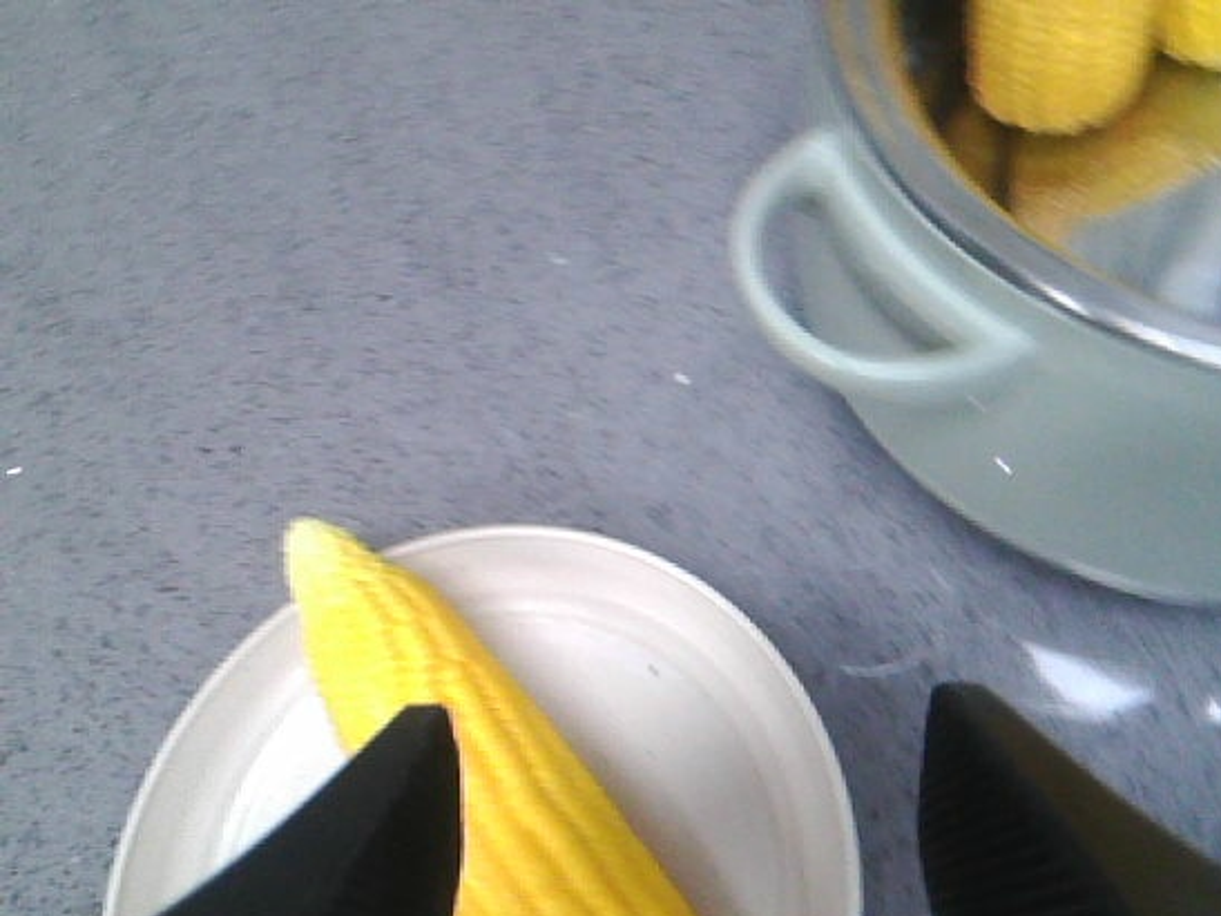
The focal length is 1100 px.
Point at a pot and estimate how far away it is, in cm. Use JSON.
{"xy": [1164, 389], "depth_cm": 21.7}
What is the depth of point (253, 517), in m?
0.37
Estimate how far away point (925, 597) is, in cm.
33.0
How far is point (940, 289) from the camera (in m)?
0.23
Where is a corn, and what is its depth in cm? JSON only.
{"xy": [1054, 65], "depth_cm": 29.6}
